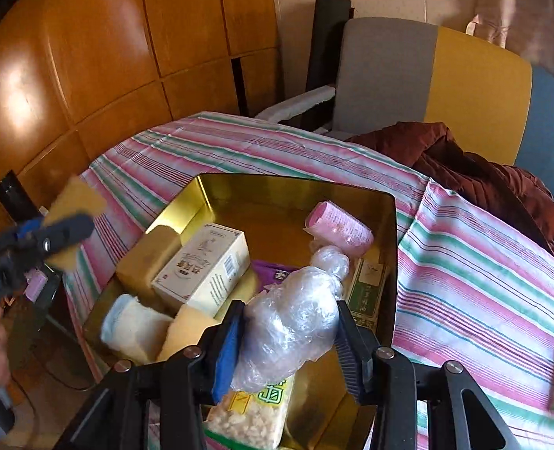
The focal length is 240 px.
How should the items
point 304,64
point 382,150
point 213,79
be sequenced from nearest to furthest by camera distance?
point 382,150 → point 213,79 → point 304,64

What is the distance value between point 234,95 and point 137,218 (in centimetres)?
95.0

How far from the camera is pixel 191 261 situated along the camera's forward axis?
0.713ft

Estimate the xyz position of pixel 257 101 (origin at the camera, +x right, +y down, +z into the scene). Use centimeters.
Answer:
(-10.9, -67.1, 118.4)

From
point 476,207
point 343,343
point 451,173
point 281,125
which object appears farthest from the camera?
point 281,125

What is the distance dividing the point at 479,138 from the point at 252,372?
916 mm

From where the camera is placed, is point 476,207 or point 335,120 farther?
point 335,120

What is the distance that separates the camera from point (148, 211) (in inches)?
15.10

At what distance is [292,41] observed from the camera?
1.07m

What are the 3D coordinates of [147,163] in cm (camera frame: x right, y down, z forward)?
(-32.4, -15.9, 52.8)

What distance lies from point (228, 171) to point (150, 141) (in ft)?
1.34

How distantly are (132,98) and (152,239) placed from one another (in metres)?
0.79

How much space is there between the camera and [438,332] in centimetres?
18.4

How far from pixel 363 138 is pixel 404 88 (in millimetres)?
417

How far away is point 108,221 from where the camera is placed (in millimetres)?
384

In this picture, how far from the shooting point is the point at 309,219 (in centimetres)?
23.9

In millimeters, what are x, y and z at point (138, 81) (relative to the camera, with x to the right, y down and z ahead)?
(-523, -550, 677)

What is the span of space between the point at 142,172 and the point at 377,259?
52.7cm

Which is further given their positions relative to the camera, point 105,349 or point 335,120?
point 335,120

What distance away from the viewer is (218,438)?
10.5cm

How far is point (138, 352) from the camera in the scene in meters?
0.16

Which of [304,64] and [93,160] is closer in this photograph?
[93,160]

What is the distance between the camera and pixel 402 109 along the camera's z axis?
71.8cm
